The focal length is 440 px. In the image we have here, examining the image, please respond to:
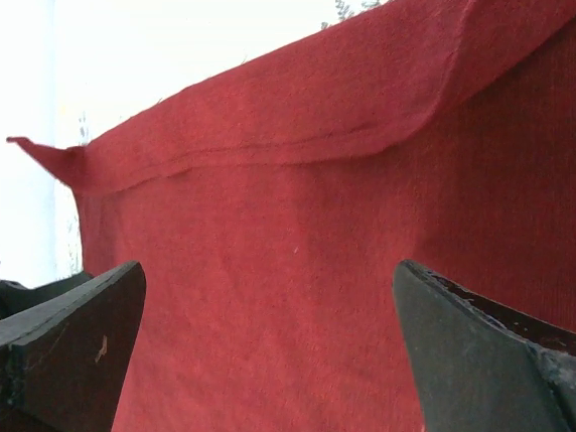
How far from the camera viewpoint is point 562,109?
4.82 inches

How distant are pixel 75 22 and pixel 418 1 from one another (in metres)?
0.422

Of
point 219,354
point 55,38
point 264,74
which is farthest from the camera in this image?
point 55,38

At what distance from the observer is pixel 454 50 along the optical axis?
0.447ft

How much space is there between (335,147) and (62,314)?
4.84 inches

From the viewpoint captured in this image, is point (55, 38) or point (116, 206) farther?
point (55, 38)

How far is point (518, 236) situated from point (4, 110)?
591mm

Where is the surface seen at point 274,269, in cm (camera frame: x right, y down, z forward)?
(-0.7, 2.7, 22.1)

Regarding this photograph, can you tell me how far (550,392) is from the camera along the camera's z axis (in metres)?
0.068

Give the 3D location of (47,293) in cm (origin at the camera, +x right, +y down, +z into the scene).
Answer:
(-21.5, 6.9, 38.0)

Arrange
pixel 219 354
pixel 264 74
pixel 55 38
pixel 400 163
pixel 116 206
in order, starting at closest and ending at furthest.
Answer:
pixel 400 163 < pixel 264 74 < pixel 219 354 < pixel 116 206 < pixel 55 38

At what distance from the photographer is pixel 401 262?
14.8cm

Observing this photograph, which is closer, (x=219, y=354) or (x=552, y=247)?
(x=552, y=247)

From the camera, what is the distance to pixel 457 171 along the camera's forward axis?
0.144 m

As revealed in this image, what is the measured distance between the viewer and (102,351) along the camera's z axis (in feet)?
0.361

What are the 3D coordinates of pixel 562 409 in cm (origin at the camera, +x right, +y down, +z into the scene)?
(4.0, 2.8, 6.5)

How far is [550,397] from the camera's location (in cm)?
6.8

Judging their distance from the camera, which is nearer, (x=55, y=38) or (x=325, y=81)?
(x=325, y=81)

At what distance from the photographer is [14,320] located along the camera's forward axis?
0.302 feet

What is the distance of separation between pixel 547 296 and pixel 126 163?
30.3cm

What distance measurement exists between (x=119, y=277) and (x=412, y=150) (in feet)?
0.348

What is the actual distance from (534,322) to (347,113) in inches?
4.17

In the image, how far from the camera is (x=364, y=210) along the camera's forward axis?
0.172 meters
